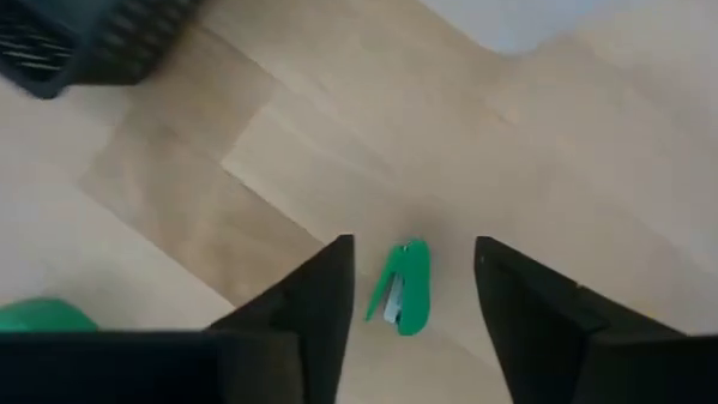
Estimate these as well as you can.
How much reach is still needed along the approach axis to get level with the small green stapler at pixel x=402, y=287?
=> 1.9 in in the pointing direction.
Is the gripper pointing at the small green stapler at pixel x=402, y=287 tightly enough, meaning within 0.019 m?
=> no
